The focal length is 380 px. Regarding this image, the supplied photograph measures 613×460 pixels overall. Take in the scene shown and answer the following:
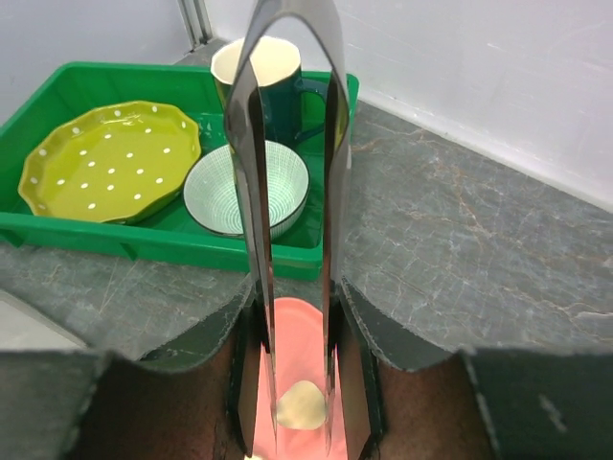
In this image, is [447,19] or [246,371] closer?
[246,371]

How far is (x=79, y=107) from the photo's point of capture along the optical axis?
47.5 cm

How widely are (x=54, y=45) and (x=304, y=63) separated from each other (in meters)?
0.34

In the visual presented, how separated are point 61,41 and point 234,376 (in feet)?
1.99

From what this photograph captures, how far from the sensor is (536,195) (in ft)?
1.25

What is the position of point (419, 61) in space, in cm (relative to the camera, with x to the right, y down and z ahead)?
(13.2, -19.6, 43.1)

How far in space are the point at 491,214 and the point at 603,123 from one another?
130mm

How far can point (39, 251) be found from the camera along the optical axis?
373 mm

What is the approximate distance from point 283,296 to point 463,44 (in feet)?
1.04

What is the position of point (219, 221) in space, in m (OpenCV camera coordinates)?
(-0.079, -0.008, 0.347)

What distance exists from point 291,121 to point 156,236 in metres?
0.17

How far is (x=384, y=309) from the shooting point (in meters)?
0.32

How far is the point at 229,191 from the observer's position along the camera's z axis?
1.195 ft

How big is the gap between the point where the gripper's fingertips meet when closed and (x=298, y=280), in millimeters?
189

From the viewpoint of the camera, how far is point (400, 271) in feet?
1.11

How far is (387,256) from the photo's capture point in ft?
1.14

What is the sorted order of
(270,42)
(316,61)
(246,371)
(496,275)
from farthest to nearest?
(316,61) > (270,42) > (496,275) > (246,371)

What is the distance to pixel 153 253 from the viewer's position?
0.34m

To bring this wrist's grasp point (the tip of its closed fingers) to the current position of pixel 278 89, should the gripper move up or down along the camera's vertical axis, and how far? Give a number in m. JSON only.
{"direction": "up", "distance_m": 0.146}

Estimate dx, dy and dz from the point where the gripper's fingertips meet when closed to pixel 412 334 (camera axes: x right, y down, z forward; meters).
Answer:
(0.027, 0.004, -0.061)

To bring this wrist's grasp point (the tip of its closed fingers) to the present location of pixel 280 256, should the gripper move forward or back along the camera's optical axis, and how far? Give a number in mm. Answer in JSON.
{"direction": "forward", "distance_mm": 132}

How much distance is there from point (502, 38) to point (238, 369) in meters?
0.41

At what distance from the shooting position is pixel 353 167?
1.370 ft

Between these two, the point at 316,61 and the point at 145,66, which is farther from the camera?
the point at 316,61

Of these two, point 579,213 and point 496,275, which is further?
point 579,213

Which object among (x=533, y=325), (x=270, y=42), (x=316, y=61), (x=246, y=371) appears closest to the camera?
(x=246, y=371)

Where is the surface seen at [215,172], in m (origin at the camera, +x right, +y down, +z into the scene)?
(-0.085, -0.055, 0.357)
